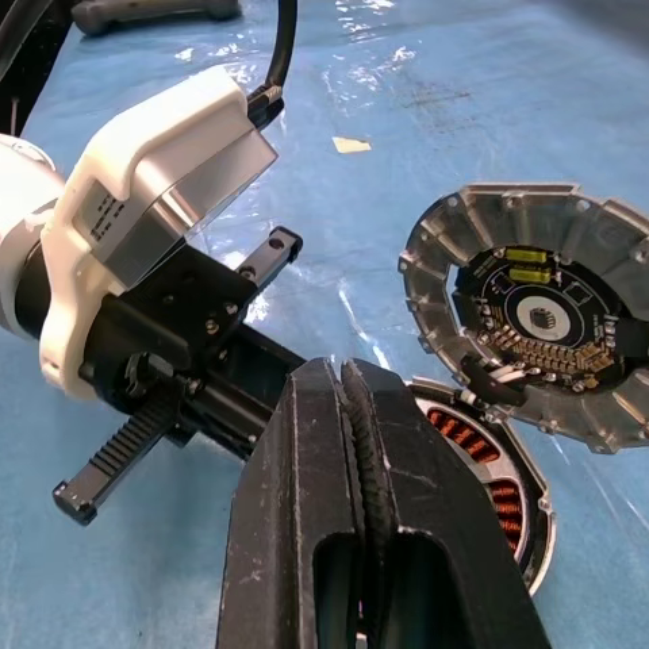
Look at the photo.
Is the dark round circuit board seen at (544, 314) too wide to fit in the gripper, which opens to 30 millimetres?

Yes.

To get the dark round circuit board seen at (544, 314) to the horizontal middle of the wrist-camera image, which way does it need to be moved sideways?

Left.

